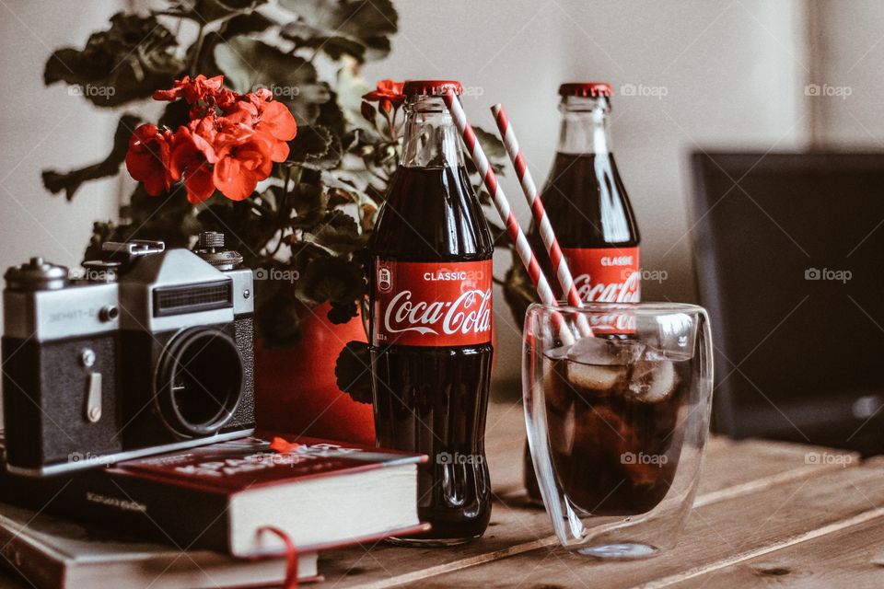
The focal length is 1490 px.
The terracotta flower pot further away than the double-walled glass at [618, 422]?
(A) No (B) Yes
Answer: (B)
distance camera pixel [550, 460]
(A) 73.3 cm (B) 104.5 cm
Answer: (A)
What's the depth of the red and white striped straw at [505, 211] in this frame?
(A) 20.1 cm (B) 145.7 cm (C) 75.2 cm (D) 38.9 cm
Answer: (C)
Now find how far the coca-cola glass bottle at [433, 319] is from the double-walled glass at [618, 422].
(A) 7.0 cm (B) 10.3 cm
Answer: (B)
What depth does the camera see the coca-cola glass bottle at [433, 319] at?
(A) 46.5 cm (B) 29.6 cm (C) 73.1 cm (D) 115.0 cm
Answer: (C)
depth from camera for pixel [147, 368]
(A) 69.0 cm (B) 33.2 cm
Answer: (A)
